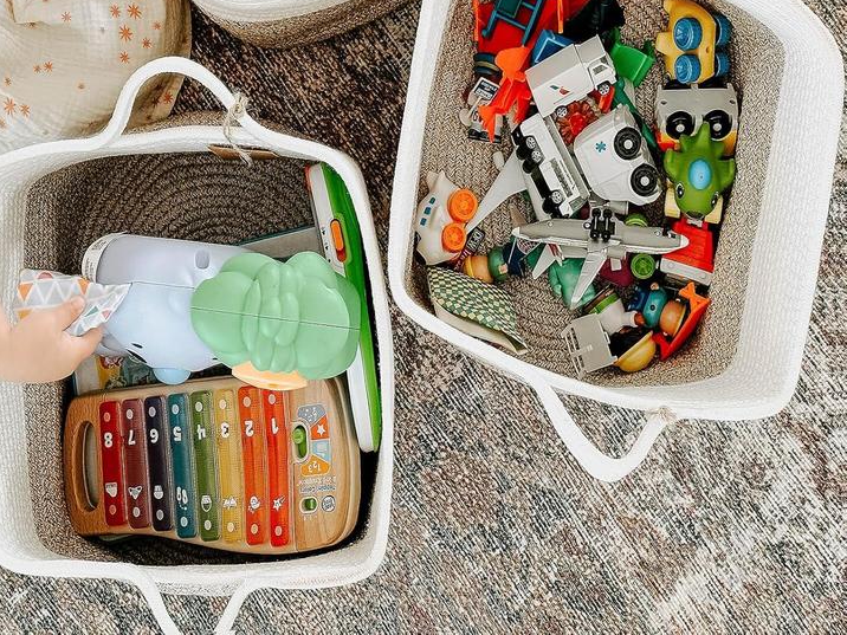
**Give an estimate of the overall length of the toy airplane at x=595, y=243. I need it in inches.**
5.3 in end to end.

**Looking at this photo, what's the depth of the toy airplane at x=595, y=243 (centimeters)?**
It's 110.4 cm away.

